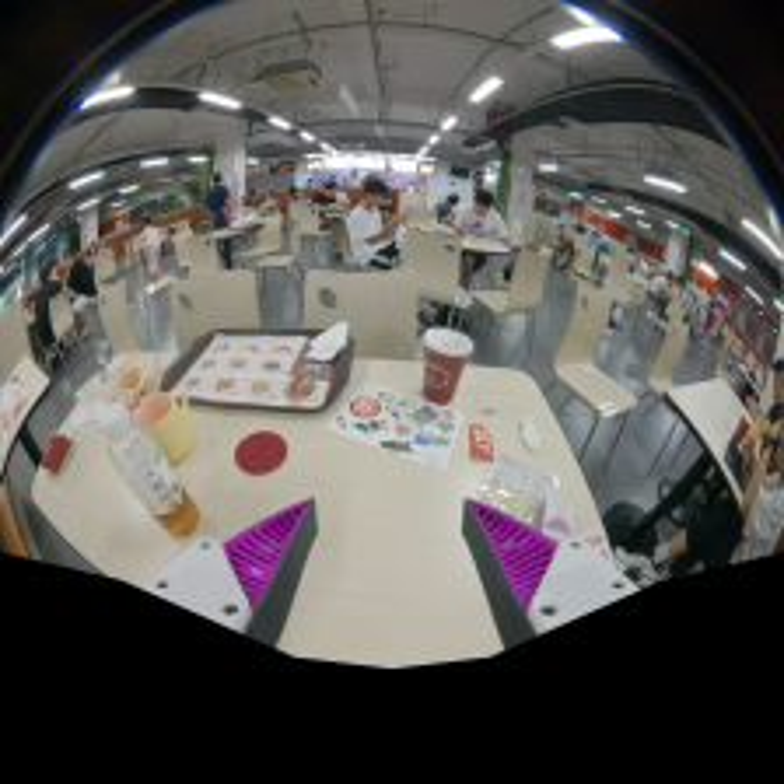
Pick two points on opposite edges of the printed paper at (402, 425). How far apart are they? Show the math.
True size ≈ 20.7 cm
Edge pixels: (343, 408), (453, 441)
Size in the image = √((453 - 343)² + (441 - 408)²) = 115 px
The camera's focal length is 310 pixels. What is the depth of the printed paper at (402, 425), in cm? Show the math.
Distance = focal length × true size / size in the image = 310 × 20.7 / 115 = 55.8 cm
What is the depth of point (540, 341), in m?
2.80
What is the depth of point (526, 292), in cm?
182.1
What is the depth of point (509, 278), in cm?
246.1
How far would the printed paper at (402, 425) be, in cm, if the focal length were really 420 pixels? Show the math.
Distance = focal length × true size / size in the image = 420 × 20.7 / 115 = 75.6 cm
